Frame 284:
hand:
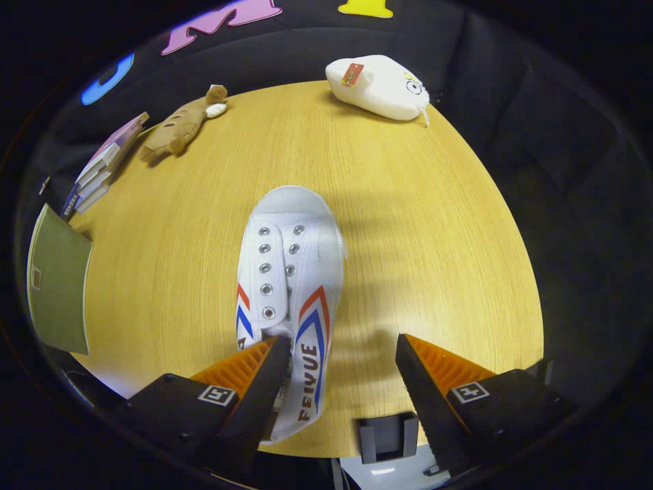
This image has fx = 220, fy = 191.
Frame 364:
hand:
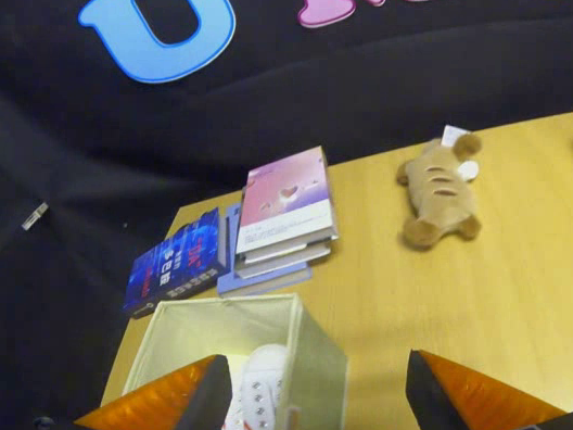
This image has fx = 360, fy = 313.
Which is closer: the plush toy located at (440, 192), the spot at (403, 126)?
The plush toy located at (440, 192) is closer.
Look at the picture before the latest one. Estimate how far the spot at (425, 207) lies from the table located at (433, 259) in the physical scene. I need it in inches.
It's about 2.7 in.
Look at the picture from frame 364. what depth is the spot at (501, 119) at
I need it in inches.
Its depth is about 28.3 in.
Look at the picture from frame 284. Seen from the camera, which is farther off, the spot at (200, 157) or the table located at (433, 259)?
The spot at (200, 157) is the farther one.
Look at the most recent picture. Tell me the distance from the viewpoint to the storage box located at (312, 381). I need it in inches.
Roughly 11.9 in from the viewpoint.
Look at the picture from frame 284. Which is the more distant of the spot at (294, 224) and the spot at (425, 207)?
The spot at (425, 207) is more distant.
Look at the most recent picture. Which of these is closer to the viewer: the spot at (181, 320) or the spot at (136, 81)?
It's the spot at (181, 320).
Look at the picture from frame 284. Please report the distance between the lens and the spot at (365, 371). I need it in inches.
Around 6.3 in.
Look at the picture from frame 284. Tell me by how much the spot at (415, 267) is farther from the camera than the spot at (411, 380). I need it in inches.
4.0 in.
